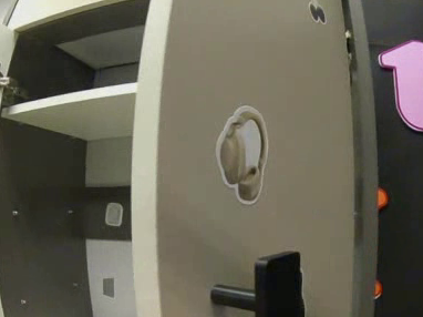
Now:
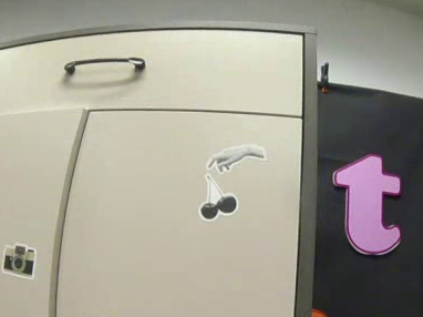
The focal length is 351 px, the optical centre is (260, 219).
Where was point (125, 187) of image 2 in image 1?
hidden
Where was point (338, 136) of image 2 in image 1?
[379, 27]
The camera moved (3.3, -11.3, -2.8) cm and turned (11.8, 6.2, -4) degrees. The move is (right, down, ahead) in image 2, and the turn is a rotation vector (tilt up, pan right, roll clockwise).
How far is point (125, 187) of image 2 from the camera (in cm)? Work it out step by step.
In image 1: hidden, so can't triangulate
Depth ~ 31.9 cm
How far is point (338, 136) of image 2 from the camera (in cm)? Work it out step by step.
In image 1: (379, 27)
Lens distortion: too large to triangulate
Depth ~ 72.6 cm
